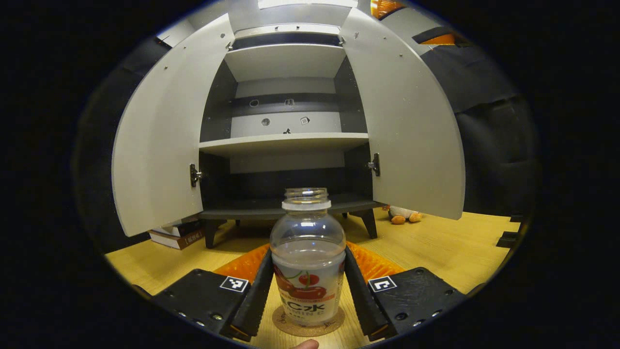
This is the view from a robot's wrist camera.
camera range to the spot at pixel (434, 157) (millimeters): 182
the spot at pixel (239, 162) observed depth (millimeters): 564
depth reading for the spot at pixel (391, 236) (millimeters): 390
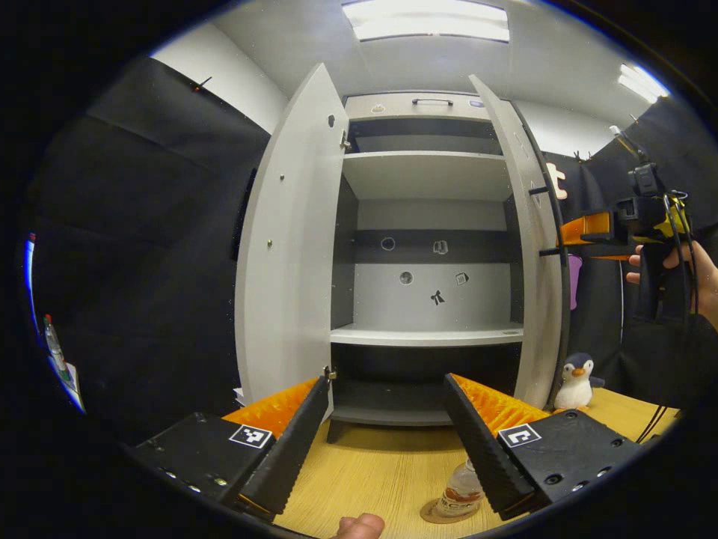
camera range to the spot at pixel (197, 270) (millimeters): 756
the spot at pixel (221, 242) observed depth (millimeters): 878
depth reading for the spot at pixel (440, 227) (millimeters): 680
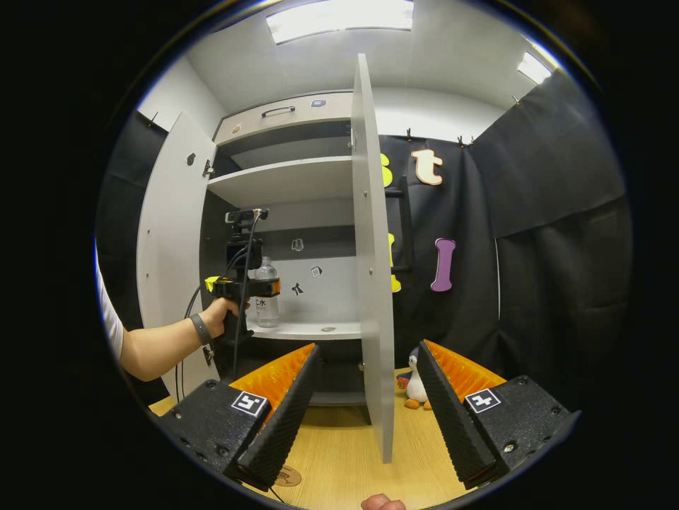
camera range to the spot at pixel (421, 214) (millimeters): 1008
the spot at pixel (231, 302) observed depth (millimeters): 342
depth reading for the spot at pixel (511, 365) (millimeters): 695
